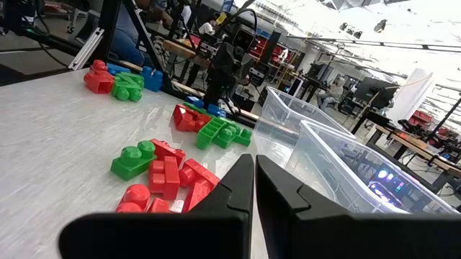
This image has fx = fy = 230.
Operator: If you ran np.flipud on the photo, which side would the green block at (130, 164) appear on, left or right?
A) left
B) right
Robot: A
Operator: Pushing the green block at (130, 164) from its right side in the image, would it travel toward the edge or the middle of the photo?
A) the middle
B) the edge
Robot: B
